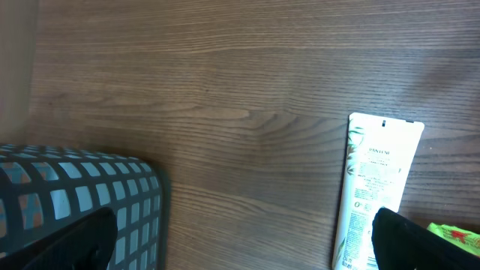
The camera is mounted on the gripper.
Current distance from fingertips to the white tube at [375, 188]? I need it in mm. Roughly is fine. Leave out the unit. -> 233
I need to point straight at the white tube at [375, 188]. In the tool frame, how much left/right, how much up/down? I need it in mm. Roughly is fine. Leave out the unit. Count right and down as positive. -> [151, 100]
